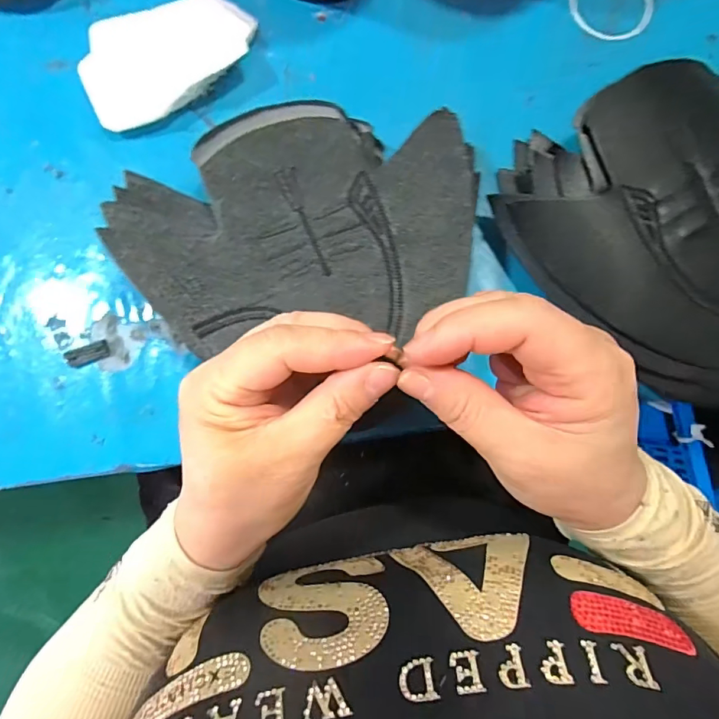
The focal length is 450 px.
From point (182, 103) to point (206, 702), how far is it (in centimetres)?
32.7

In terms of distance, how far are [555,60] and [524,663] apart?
0.36 m

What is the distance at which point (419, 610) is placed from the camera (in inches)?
7.29

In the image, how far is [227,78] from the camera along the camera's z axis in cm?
30.2

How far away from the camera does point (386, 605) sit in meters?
0.19

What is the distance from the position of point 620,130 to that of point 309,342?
231 millimetres

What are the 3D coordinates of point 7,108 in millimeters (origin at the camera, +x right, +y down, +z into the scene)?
(-227, -161, 296)

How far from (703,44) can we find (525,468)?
13.61 inches

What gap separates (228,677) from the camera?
17.4 cm

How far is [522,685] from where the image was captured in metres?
0.16

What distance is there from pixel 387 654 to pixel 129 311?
0.25 metres

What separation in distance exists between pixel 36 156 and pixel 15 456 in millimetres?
194

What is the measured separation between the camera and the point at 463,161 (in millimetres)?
262

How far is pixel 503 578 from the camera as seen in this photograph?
191mm

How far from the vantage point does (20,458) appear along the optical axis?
0.29 metres

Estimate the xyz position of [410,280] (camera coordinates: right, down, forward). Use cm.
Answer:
(2.9, -4.5, 26.0)

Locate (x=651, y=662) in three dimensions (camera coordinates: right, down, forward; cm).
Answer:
(10.9, 11.3, 16.2)

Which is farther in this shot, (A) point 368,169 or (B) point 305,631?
(A) point 368,169

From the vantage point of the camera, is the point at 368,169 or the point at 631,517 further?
the point at 368,169

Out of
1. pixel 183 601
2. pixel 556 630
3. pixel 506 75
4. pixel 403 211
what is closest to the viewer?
pixel 556 630

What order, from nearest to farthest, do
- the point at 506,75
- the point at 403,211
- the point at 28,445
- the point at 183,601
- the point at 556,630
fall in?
the point at 556,630
the point at 183,601
the point at 403,211
the point at 28,445
the point at 506,75

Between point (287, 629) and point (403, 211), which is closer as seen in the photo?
point (287, 629)

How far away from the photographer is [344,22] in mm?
314
